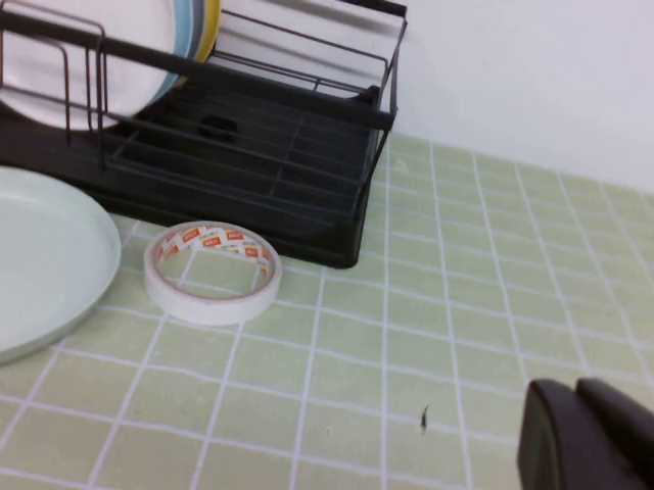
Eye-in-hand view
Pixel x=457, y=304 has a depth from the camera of 44.2 centimeters.
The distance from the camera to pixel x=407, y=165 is 59.7 centimeters.
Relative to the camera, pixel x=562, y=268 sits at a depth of 50.7 centimeters.
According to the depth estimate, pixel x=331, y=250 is 44.2 centimeters from the camera.
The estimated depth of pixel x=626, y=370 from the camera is 42.5 centimeters.
